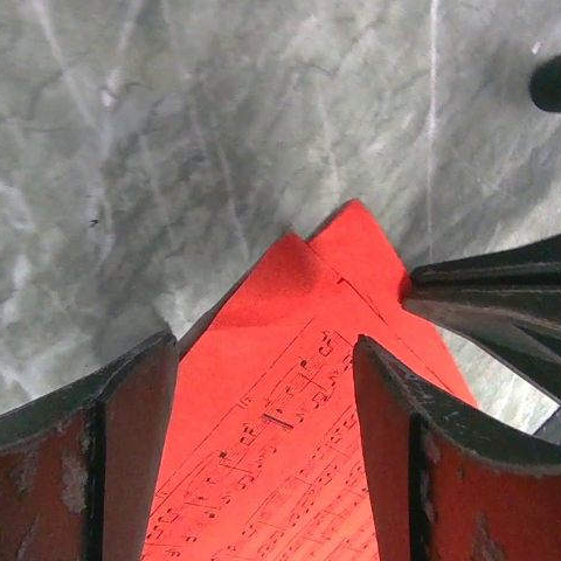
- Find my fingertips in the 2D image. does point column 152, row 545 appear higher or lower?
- Lower
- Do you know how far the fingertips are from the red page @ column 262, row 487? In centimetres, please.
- Approx. 8.8 centimeters
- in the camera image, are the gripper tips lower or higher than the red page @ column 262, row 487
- Higher
